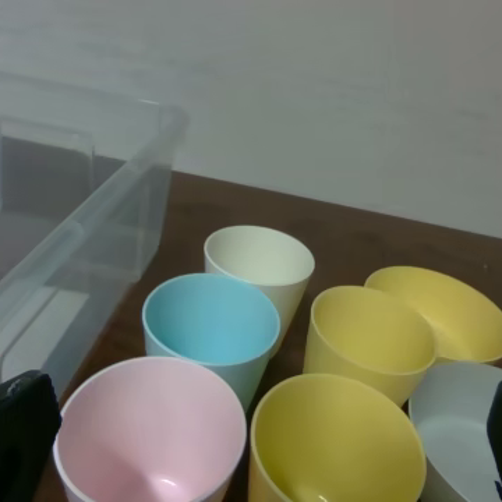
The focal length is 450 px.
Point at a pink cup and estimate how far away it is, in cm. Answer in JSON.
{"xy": [151, 438], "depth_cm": 23.7}
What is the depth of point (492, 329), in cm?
36.9
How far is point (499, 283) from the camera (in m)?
0.51
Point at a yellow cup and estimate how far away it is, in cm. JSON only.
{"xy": [470, 322], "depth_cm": 39.3}
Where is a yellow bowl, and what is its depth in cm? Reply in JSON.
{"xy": [371, 336], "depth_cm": 31.1}
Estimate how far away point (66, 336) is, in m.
0.29
